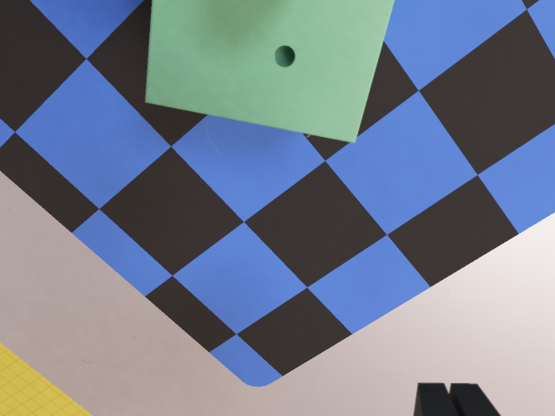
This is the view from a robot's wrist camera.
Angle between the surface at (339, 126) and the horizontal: 0°
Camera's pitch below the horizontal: 64°
